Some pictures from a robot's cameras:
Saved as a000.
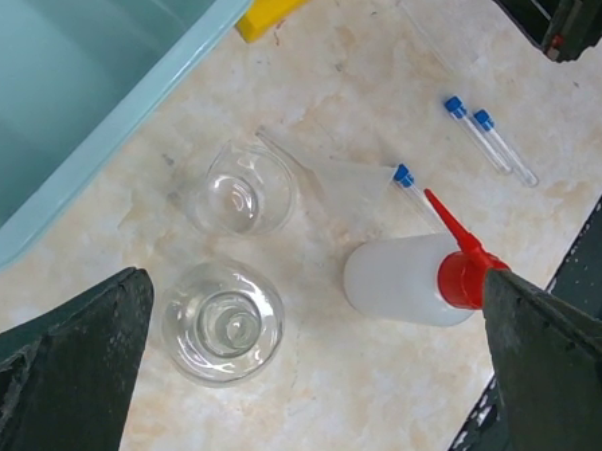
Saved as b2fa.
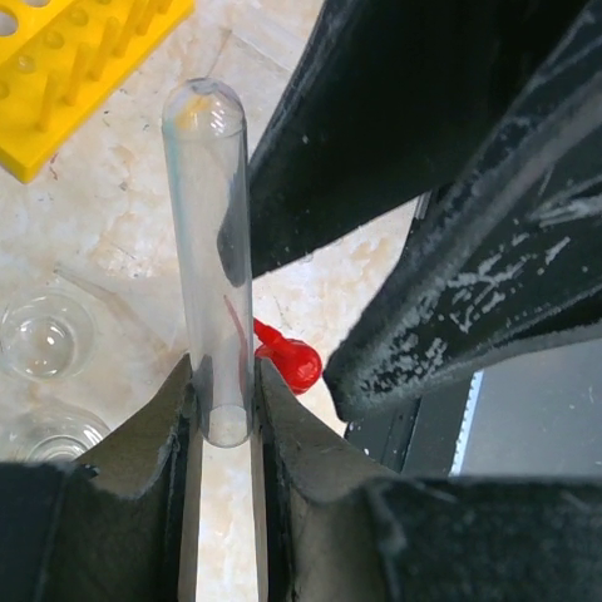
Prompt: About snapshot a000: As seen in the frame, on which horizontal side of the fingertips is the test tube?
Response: right

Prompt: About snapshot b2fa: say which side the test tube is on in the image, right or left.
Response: left

